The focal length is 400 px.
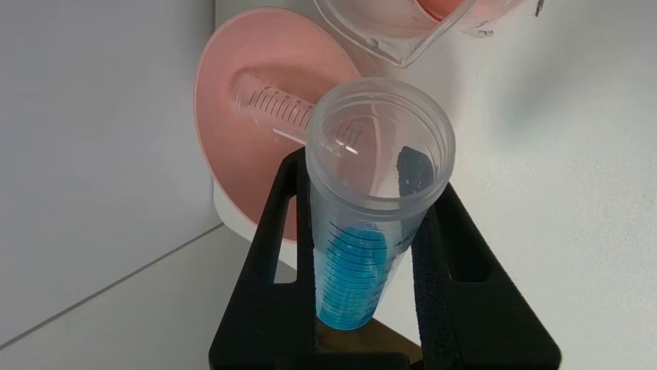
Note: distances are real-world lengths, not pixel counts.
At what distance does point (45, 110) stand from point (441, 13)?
0.263 metres

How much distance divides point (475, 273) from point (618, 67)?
0.186 metres

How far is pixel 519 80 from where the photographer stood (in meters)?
0.232

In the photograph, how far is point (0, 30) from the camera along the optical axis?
0.223m

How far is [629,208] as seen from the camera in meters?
0.224

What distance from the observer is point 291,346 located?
0.069 metres

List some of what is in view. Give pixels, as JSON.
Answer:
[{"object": "empty clear graduated tube", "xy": [270, 108]}]

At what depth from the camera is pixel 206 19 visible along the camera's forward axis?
33.6 cm

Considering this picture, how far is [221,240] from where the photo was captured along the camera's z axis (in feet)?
1.586

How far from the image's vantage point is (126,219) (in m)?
0.350

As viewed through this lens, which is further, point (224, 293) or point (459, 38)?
point (224, 293)

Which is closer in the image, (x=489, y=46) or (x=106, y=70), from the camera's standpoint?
(x=489, y=46)

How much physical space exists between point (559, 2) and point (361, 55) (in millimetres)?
113

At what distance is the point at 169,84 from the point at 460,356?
0.329m

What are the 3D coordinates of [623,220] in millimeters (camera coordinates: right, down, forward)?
(170, 20, 228)

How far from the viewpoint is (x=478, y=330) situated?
70 mm

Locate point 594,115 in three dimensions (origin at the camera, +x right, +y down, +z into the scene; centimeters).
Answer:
(14.7, -3.8, 21.7)

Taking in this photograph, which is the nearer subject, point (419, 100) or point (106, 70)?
point (419, 100)
